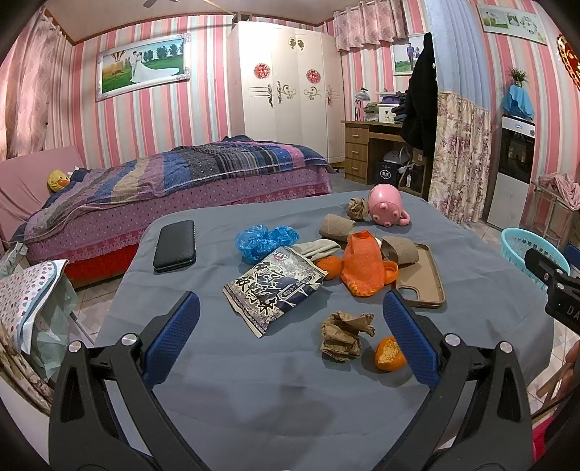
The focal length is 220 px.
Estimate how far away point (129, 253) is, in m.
0.99
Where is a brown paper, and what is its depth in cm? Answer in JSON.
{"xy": [341, 344], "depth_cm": 20.2}
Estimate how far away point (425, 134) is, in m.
1.45
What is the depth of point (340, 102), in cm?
287.2
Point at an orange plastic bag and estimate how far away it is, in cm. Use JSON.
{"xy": [363, 269], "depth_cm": 30.3}
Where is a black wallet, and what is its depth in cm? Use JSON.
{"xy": [176, 244], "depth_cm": 38.3}
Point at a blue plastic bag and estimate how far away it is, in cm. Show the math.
Position in the image: (256, 242)
Edges: (240, 251), (290, 226)
Span in pixels = √((290 − 240)² + (251 − 226)²) = 56 px
Physical span ≈ 8.6 cm
Distance = focal length × physical span ÷ span in pixels = 220 × 8.6 ÷ 56 = 33.8 cm
